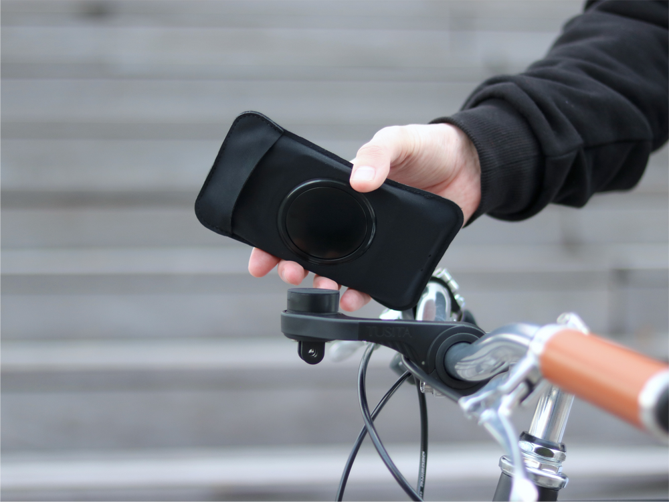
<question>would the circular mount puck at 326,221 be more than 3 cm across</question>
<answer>Yes.</answer>
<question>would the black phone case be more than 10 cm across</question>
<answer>No.</answer>
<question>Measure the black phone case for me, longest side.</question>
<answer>16.0 cm.</answer>
